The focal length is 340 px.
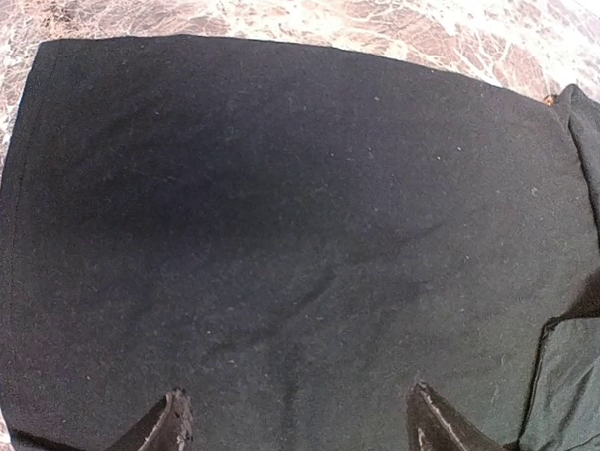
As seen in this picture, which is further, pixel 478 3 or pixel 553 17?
pixel 553 17

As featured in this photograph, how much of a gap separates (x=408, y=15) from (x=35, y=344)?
1.195 ft

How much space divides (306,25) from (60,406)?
0.315 m

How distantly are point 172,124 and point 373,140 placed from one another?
5.01 inches

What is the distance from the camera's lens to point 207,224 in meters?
0.191

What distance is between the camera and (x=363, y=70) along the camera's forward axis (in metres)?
0.215

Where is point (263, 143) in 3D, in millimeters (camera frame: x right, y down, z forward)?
(-22, -49, 200)

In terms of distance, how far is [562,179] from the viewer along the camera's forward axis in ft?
0.785

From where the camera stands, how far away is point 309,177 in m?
0.203

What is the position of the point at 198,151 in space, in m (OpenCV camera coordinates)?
(-0.060, -0.044, 0.194)

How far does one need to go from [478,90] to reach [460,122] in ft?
0.128

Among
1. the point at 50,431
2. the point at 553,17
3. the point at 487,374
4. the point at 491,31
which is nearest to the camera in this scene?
the point at 50,431

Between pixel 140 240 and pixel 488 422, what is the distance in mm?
287

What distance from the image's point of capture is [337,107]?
210 millimetres

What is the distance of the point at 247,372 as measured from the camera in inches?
7.42

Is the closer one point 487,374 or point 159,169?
point 159,169

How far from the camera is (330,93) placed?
0.689ft

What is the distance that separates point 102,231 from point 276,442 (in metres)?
0.171

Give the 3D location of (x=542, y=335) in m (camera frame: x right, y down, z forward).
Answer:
(0.202, 0.091, 0.223)

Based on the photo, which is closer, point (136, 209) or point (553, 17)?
point (136, 209)

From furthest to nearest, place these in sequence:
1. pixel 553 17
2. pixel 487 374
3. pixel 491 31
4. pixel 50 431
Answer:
pixel 553 17 > pixel 491 31 > pixel 487 374 > pixel 50 431

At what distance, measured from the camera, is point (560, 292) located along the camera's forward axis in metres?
0.229

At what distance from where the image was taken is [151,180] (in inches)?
7.40
